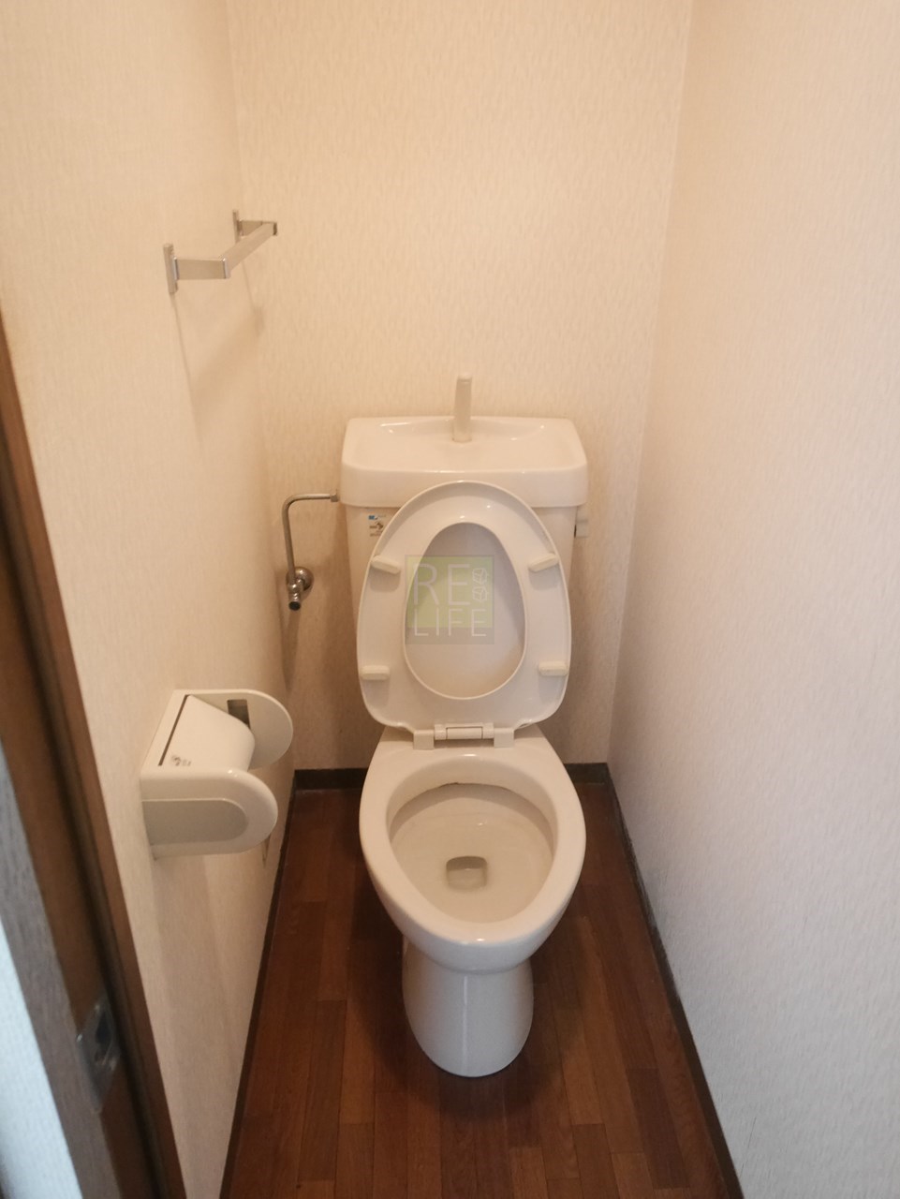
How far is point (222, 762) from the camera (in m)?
0.947
